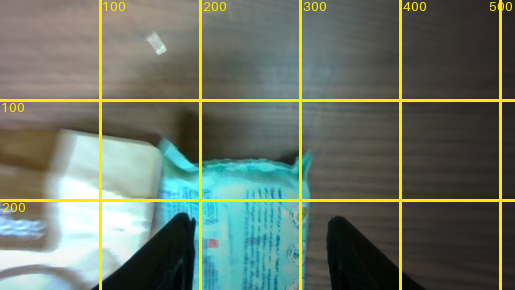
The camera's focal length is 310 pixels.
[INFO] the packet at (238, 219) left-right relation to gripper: left
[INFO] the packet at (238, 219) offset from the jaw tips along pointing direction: 4 centimeters
